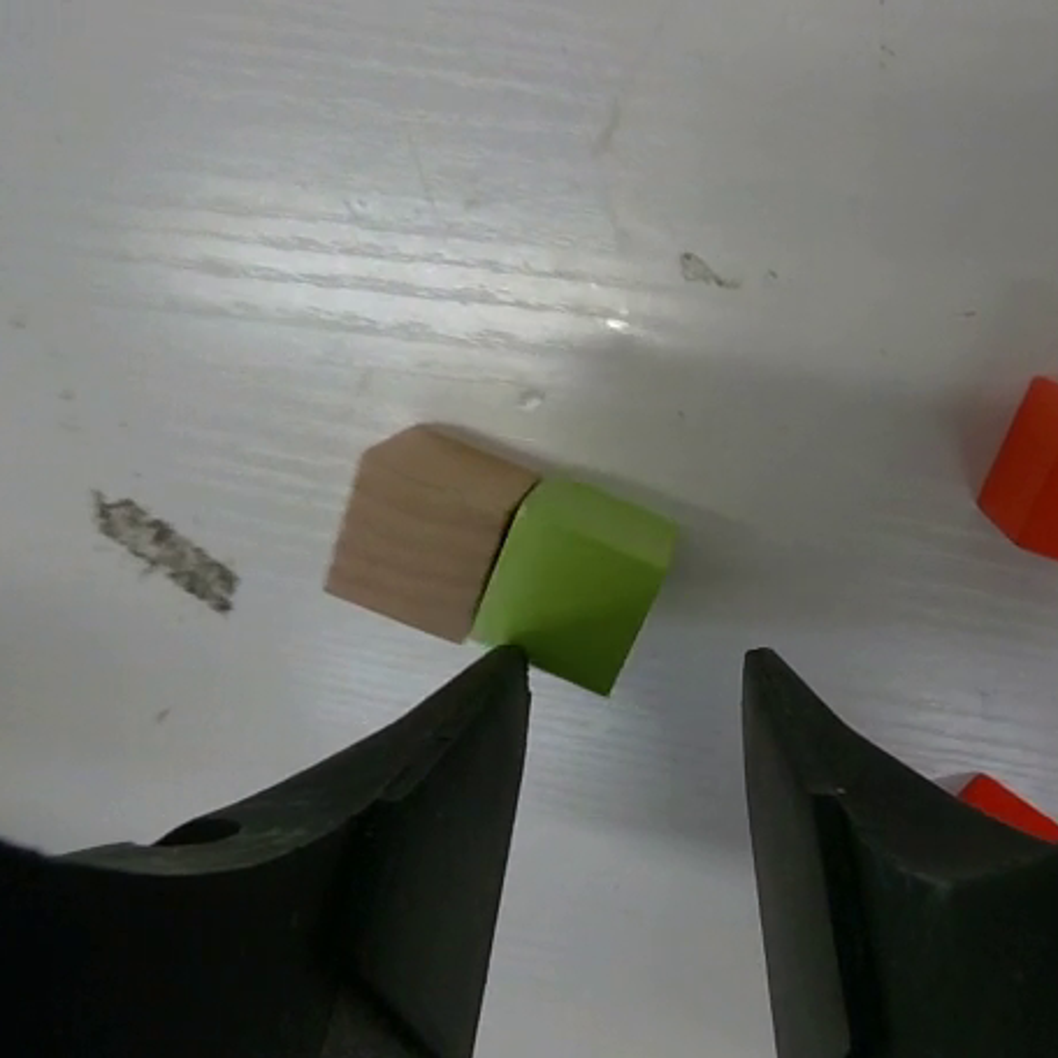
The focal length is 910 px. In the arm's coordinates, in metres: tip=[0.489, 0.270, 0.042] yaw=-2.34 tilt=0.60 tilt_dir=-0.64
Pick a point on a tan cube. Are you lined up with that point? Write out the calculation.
Tan cube: at (432, 499)
Going straight down, the gripper lands at: (632, 667)
Offset right in the image ≈ -0.030 m
Offset up in the image ≈ 0.028 m
Image right, in the arm's axes = (cos(yaw), sin(yaw)) = (cos(-2.34), sin(-2.34)) = (-0.696, -0.718)
Image up, in the arm's axes = (-sin(yaw), cos(yaw)) = (0.718, -0.696)
Move = offset right · image right + offset up · image up = -0.030 · (-0.696, -0.718) + 0.028 · (0.718, -0.696) = (0.041, 0.002) m
New position = tip + move = (0.489, 0.270) + (0.041, 0.002) = (0.530, 0.272) m
Distance to move = √(0.041² + 0.002²) = 0.041 m
Lined up (within 0.02 m)? 0.041 ≥ 0.02, so no
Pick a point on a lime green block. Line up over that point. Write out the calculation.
Lime green block: at (583, 562)
Going straight down, the gripper lands at: (632, 667)
Offset right in the image ≈ -0.007 m
Offset up in the image ≈ 0.018 m
Image right, in the arm's axes = (cos(yaw), sin(yaw)) = (cos(-2.34), sin(-2.34)) = (-0.696, -0.718)
Image up, in the arm's axes = (-sin(yaw), cos(yaw)) = (0.718, -0.696)
Move = offset right · image right + offset up · image up = -0.007 · (-0.696, -0.718) + 0.018 · (0.718, -0.696) = (0.018, -0.008) m
New position = tip + move = (0.489, 0.270) + (0.018, -0.008) = (0.507, 0.262) m
Distance to move = √(0.018² + (-0.008)²) = 0.01970 m
Lined up before moving (within 0.02 m)? 0.01970 < 0.02, so yes
